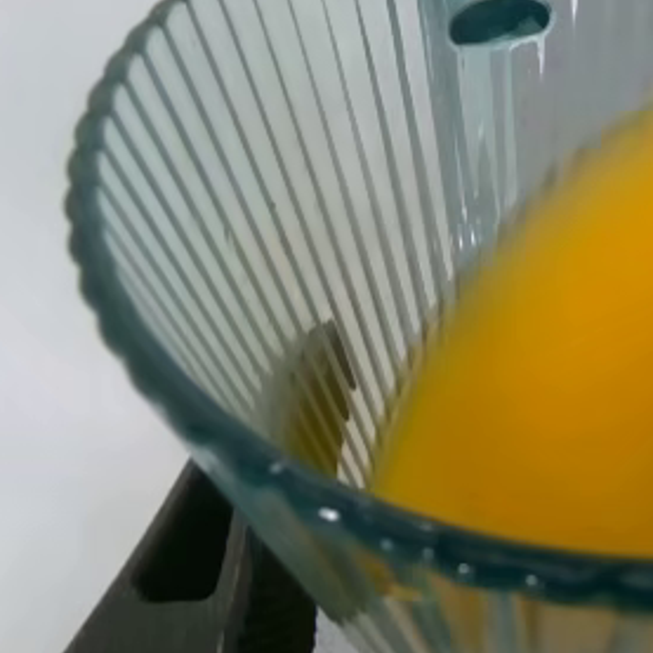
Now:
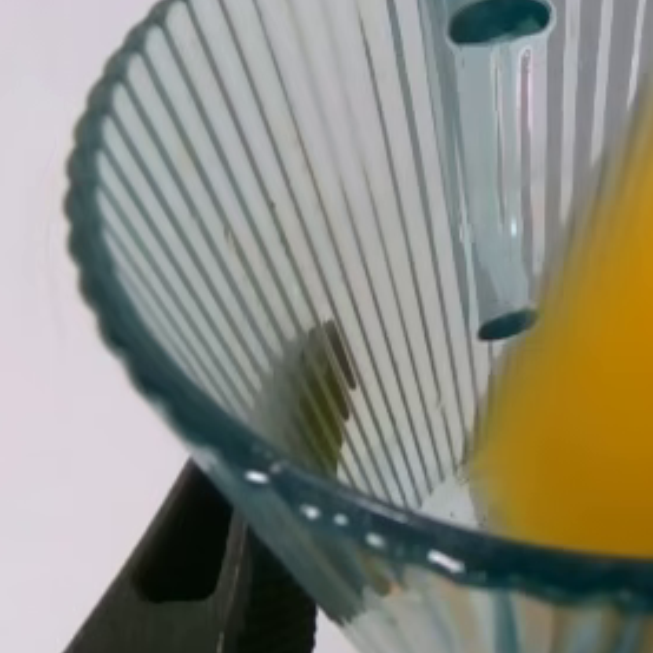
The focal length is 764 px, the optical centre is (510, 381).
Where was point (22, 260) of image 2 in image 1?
out of view
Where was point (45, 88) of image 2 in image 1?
out of view
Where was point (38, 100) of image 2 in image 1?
out of view
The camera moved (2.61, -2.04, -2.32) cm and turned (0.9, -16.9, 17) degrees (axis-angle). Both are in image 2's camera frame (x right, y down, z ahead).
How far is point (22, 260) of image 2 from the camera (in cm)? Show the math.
In image 1: out of view, so can't triangulate
Depth by eye ≈ 35.5 cm
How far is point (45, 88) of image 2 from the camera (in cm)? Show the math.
In image 1: out of view, so can't triangulate
Depth by eye ≈ 34.7 cm
